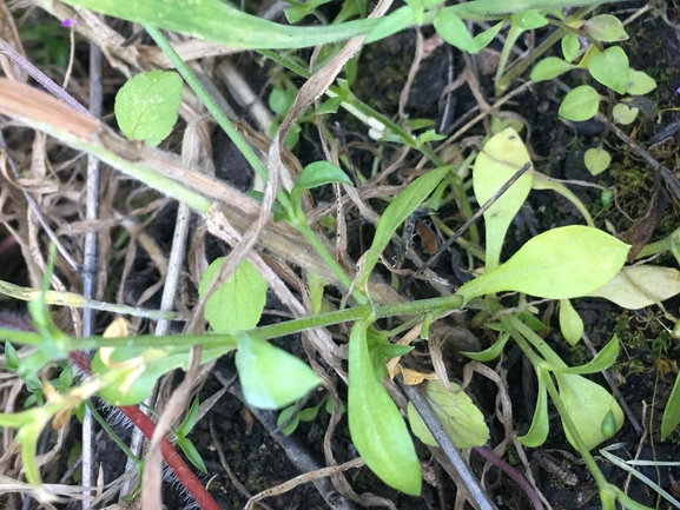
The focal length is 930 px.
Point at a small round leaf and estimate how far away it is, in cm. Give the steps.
Location: (149, 106)
Endpoints: (130, 138), (169, 72)
Span in pixels = √((169 − 130)² + (138 − 72)²) = 77 px
True span ≈ 1.1 cm
Distance from the camera = focal length × true span / span in pixels = 930 × 1.1 / 77 = 13.3 cm
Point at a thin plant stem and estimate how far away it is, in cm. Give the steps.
Location: (212, 107)
Endpoints: (149, 25), (288, 209)
Span in pixels = √((288 − 149)² + (209 − 25)²) = 231 px
True span ≈ 3.3 cm
Distance from the camera = focal length × true span / span in pixels = 930 × 3.3 / 231 = 13.3 cm
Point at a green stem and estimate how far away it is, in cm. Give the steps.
Location: (507, 57)
Endpoints: (496, 97), (515, 25)
Span in pixels = √((515 − 496)² + (97 − 25)²) = 74 px
True span ≈ 1.3 cm
Distance from the camera = focal length × true span / span in pixels = 930 × 1.3 / 74 = 16.3 cm
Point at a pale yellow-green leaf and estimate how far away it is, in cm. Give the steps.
Location: (555, 265)
Endpoints: (459, 289), (629, 247)
Span in pixels = √((629 − 459)² + (289 − 247)²) = 175 px
True span ≈ 2.5 cm
Distance from the camera = focal length × true span / span in pixels = 930 × 2.5 / 175 = 13.3 cm
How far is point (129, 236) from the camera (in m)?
0.18
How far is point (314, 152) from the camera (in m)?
0.18
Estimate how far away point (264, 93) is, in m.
0.18
